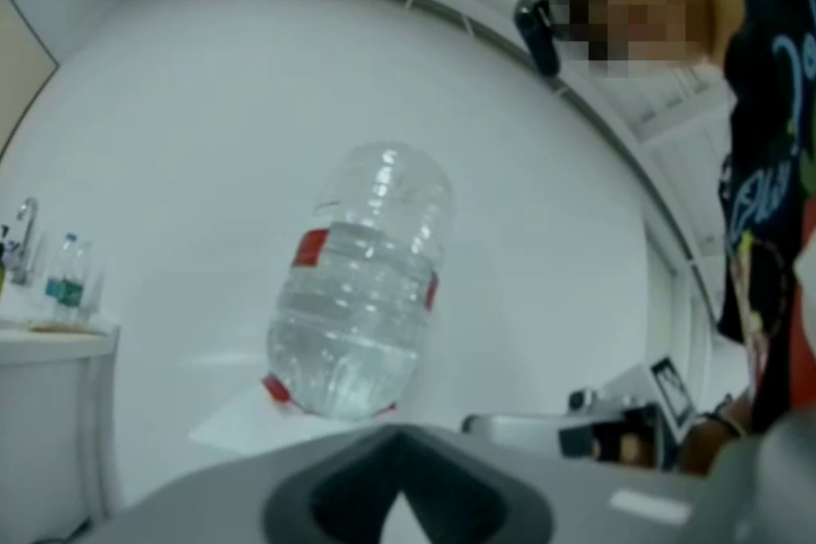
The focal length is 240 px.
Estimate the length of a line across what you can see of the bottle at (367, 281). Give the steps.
Real span ≈ 21.1 cm
Edges: (293, 260), (433, 300)
Apparent span = √((433 − 293)² + (300 − 260)²) = 146 px
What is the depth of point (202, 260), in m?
0.48
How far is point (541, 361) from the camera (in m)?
0.75
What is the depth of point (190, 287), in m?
0.47
